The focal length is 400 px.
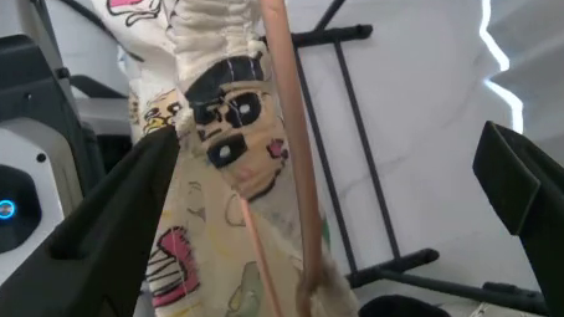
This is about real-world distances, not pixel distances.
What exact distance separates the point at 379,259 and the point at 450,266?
9.47 inches

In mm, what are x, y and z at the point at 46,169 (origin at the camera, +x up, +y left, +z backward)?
(-8, 187, -323)

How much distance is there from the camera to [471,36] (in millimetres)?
1350

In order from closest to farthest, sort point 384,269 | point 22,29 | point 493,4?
1. point 22,29
2. point 384,269
3. point 493,4

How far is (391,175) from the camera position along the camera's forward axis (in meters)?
1.20

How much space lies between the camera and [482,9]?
1381mm

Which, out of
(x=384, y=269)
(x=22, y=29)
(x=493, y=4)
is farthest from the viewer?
(x=493, y=4)

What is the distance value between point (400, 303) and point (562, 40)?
3.193 ft

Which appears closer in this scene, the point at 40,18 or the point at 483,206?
the point at 40,18

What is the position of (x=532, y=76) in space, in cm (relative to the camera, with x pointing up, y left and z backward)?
(27.1, -82.4, -127.2)

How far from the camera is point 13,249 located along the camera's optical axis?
31.9 cm

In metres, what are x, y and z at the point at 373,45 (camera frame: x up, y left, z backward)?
(0.361, -0.289, -1.252)

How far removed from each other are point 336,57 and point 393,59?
199 mm

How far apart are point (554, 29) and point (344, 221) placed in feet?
2.91

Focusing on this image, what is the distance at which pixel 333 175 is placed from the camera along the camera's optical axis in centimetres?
114.7

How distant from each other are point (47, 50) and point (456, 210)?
1.19 m

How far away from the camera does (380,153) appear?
3.938ft

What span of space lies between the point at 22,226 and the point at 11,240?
0.041 feet

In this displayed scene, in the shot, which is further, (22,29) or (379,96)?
(379,96)

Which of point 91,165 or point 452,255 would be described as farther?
point 452,255

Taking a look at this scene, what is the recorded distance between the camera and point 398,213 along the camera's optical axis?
3.879 feet

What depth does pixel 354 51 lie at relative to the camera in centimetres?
123.2

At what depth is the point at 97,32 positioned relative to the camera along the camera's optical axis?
1014 mm
